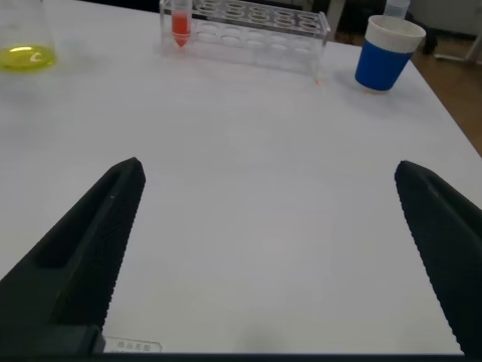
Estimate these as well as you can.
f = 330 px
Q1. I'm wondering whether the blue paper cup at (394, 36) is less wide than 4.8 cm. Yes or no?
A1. No

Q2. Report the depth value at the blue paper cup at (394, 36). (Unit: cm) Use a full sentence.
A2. The range from the camera to the blue paper cup at (394, 36) is 43.1 cm.

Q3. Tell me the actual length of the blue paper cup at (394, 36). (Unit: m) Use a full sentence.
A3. In the real world, the longest dimension of the blue paper cup at (394, 36) is about 0.101 m.

